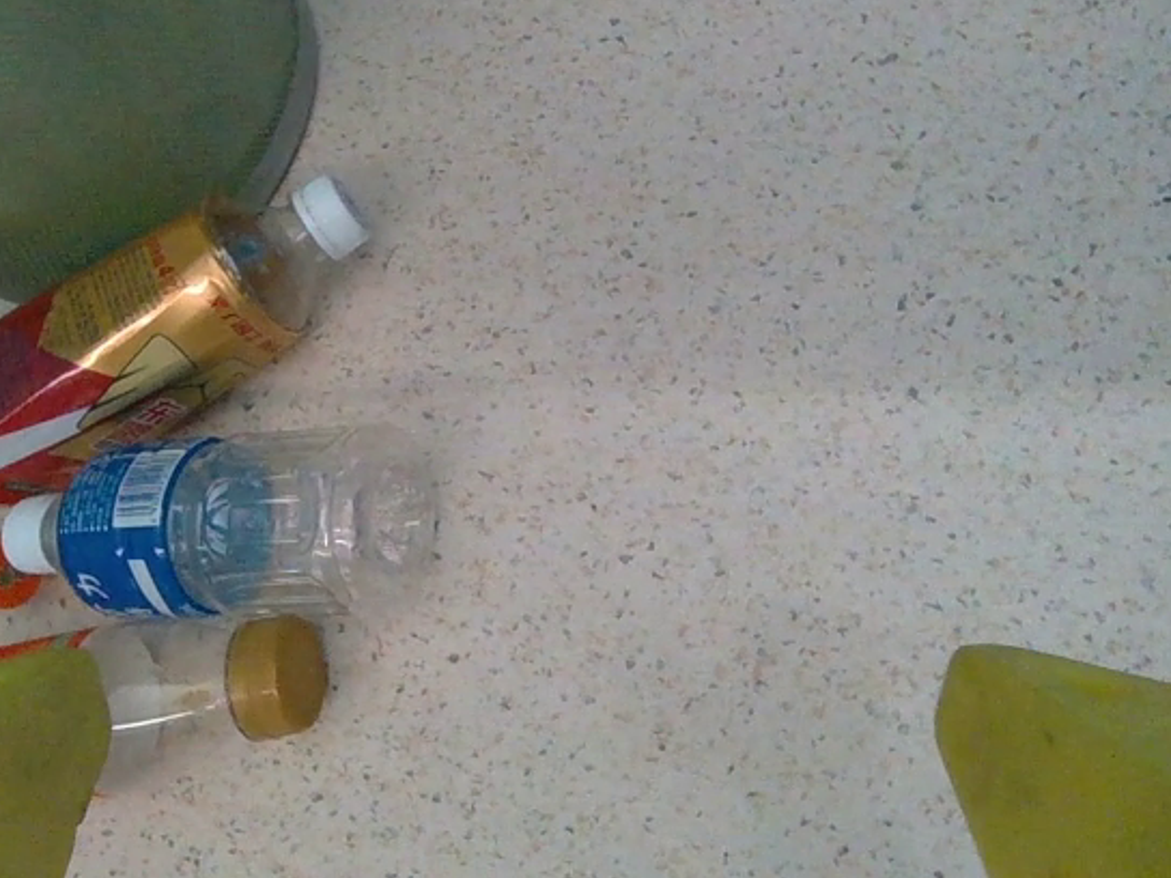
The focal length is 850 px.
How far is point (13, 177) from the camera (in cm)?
28.2
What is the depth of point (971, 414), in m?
0.271
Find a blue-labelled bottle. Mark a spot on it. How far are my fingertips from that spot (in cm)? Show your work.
Where the fingertips would meet: at (519, 691), depth: about 9.3 cm
Blue-labelled bottle: at (300, 521), depth: about 25.8 cm
Ahead = object depth - fingertip depth = 25.8 - 9.3 = 16.5 cm
Right of the fingertips: about -6.5 cm
Down from the fingertips: about 0.9 cm
Total distance = sqrt(ahead^2 + right^2 + down^2) = sqrt(16.5^2 + (-6.5)^2 + 0.9^2) = 17.8 cm
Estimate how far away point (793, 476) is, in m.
0.282
